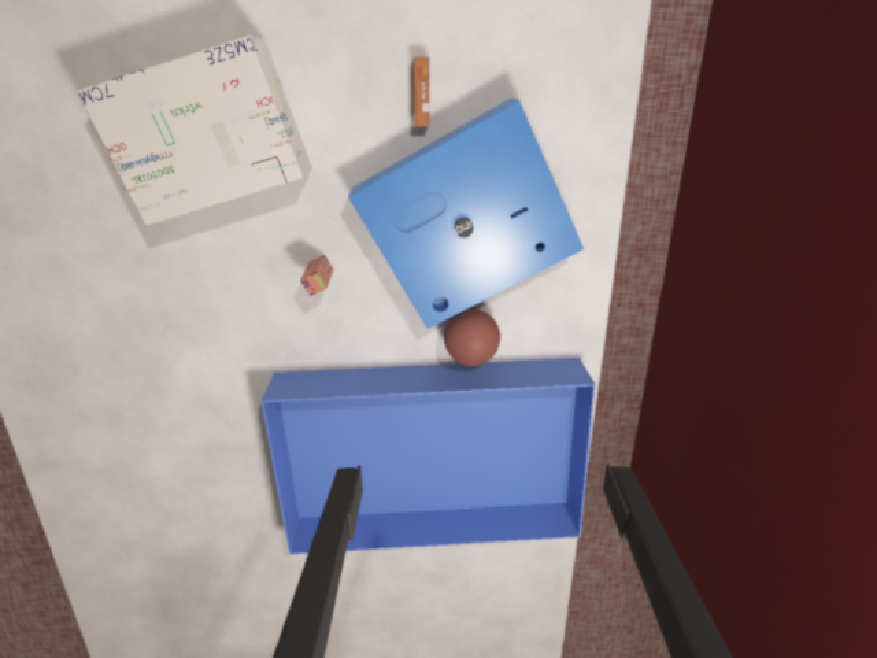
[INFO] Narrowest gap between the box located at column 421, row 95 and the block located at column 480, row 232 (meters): 0.014 m
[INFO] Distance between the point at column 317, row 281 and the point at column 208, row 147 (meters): 0.138 m
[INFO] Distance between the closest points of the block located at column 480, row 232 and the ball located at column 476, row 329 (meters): 0.007 m
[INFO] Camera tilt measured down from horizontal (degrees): 65 deg
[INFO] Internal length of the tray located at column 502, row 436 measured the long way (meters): 0.323 m
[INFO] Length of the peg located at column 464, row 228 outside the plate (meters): 0.006 m
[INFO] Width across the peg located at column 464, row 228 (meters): 0.017 m
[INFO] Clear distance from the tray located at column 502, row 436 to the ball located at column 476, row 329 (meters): 0.016 m
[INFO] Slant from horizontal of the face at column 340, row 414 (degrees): 0 deg
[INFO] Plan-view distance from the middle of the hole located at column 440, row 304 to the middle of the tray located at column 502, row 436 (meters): 0.186 m
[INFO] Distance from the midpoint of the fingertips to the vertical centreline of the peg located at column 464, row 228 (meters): 0.029 m
